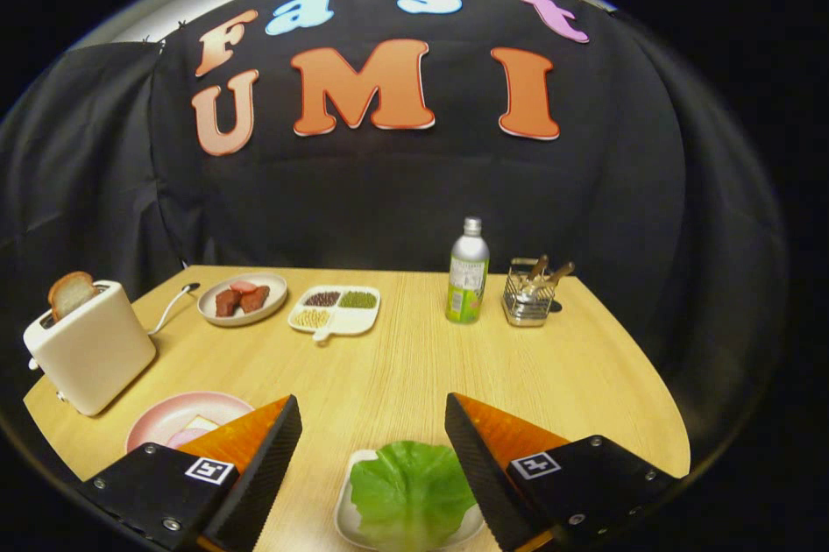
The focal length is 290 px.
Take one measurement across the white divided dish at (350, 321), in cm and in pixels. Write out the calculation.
Actual size ≈ 16.1 cm
Edges: (289, 313), (377, 313)
Size in the image = 377 − 289 = 88 px
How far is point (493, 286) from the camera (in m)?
0.559
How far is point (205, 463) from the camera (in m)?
0.063
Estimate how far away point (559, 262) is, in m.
0.645
